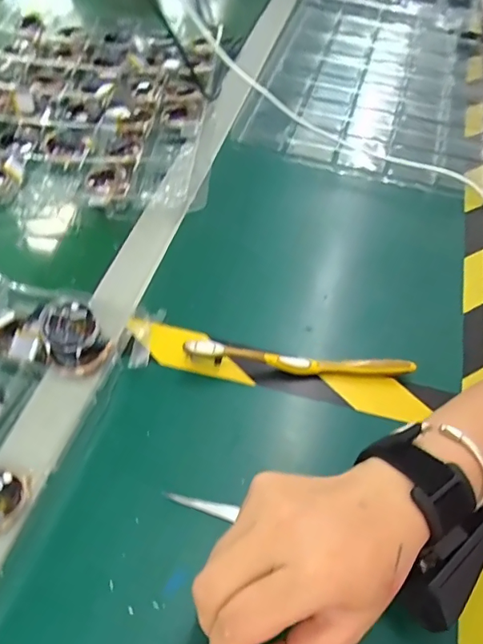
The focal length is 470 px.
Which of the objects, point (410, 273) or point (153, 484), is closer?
point (153, 484)

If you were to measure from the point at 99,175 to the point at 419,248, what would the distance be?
342 mm

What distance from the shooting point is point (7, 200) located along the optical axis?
50.0cm

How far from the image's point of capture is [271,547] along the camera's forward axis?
0.182 meters

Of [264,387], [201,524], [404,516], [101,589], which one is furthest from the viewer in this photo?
[264,387]

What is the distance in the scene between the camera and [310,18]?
0.888m

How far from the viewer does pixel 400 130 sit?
2.008ft

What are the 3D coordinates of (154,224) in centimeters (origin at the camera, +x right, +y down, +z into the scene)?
(-8.6, -8.7, 50.1)

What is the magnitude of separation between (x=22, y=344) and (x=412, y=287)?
38.0cm

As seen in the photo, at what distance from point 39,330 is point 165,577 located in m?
0.213

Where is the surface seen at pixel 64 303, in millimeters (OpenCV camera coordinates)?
(-139, -9, 384)

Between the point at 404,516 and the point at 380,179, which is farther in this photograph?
the point at 380,179

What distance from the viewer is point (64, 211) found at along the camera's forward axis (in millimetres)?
522

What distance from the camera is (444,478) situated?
0.752ft

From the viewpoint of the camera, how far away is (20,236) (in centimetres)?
52.0

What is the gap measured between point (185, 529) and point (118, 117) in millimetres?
496

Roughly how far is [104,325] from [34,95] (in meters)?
0.394

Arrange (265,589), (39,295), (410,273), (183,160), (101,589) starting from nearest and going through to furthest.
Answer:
1. (265,589)
2. (101,589)
3. (39,295)
4. (410,273)
5. (183,160)

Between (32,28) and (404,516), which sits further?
(32,28)

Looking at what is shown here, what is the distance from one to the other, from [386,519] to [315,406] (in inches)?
6.23

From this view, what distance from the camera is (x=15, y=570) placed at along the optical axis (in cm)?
25.7

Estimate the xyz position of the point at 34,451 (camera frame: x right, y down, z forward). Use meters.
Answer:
(-0.141, 0.090, 0.310)

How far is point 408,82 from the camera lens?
2.373 ft
